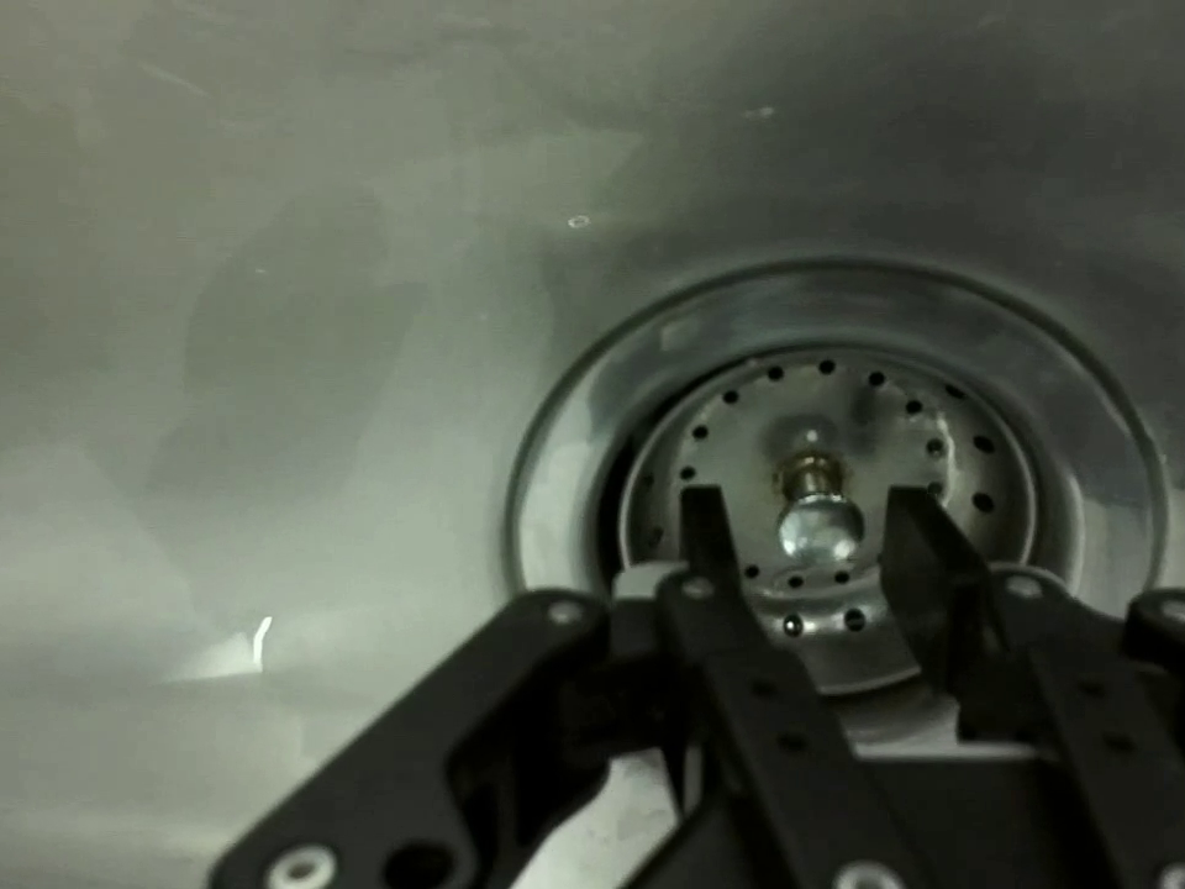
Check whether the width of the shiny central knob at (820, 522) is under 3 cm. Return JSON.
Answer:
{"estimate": true}
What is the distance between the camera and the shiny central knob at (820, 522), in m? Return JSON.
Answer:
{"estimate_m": 0.165}
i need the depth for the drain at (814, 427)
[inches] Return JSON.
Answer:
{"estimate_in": 6.2}
